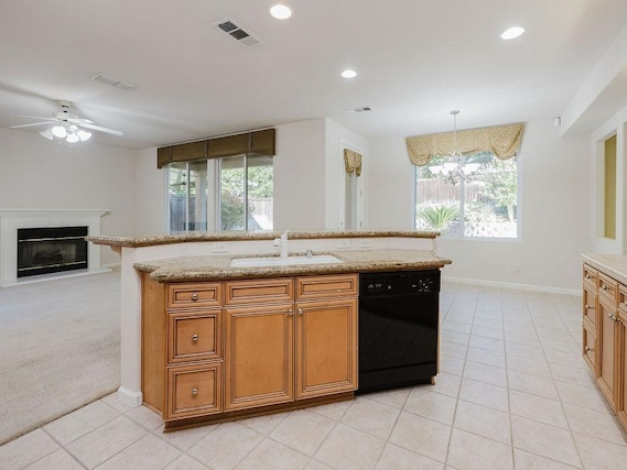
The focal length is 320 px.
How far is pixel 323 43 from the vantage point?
9.03 ft

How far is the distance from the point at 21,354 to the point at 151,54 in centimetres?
287

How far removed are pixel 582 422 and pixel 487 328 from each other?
1564 mm

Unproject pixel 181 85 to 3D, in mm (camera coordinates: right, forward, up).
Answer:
(-1512, 3739, 1724)

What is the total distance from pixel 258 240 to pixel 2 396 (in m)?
1.93

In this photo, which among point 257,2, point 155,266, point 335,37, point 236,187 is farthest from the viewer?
point 236,187

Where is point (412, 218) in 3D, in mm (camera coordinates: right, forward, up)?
(1879, 5964, 314)

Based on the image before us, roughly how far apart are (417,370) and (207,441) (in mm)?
1365

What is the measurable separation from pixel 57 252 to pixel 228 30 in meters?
6.00

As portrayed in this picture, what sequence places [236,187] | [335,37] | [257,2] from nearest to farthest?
[257,2]
[335,37]
[236,187]

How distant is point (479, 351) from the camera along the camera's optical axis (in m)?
2.80

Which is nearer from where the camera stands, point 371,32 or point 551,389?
point 551,389

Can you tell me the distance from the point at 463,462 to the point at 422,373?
2.20ft

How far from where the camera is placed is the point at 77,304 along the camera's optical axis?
4.36 m

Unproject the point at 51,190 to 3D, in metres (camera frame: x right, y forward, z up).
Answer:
(-4.93, 6.23, 0.83)

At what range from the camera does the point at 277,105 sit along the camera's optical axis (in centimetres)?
436

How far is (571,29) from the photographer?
243 cm

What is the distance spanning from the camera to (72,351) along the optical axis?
2863 millimetres

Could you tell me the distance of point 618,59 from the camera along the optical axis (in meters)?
2.48

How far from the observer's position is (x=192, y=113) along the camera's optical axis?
15.7 feet

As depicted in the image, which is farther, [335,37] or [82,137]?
[82,137]

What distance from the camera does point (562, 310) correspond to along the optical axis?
3896 mm

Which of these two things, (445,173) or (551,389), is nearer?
(551,389)
